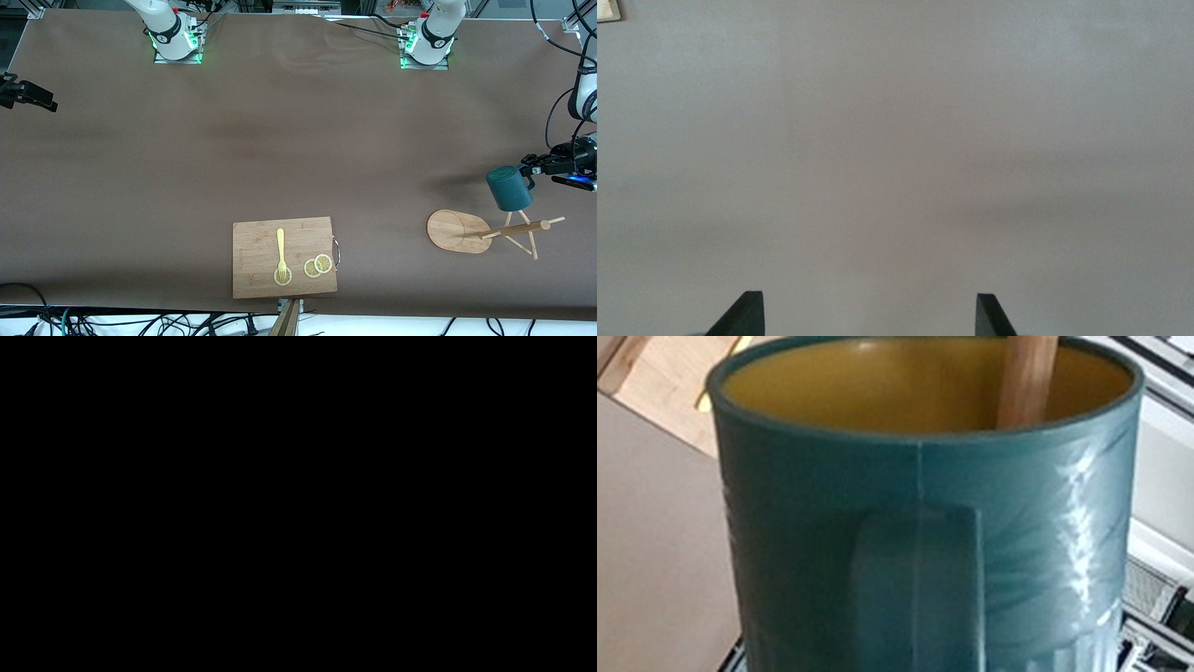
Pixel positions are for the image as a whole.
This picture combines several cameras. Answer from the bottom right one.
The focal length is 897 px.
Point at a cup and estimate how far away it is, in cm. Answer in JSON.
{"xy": [927, 606], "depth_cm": 12.5}
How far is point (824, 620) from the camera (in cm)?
15.2
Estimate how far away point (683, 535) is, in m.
1.064
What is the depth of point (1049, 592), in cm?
15.5
